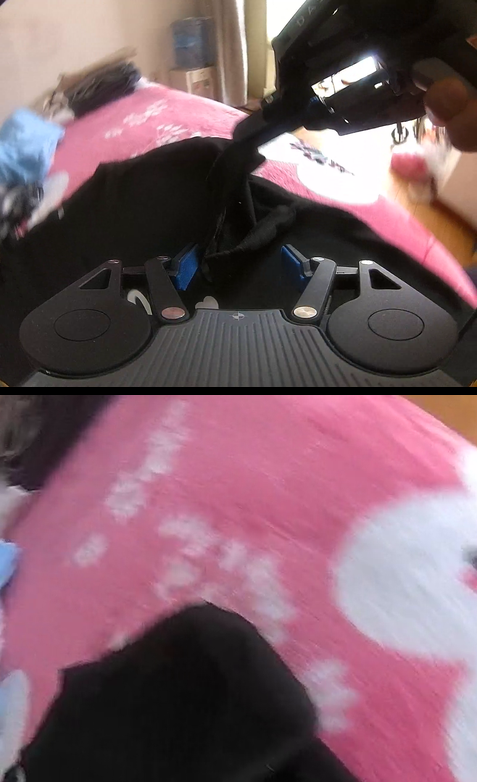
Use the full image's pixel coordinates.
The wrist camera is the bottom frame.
Measured from the camera, the farther of the point at (369, 509) and the point at (342, 765) is the point at (369, 509).
Of the point at (9, 453) and the shirt at (185, 708), the more remote from the camera is the point at (9, 453).
Out of the point at (51, 756) and the point at (140, 496), closest to the camera is the point at (51, 756).
The depth of the point at (67, 511) is 522 mm.
Relative to the camera, the point at (102, 751) sits at a depth of 311 mm.
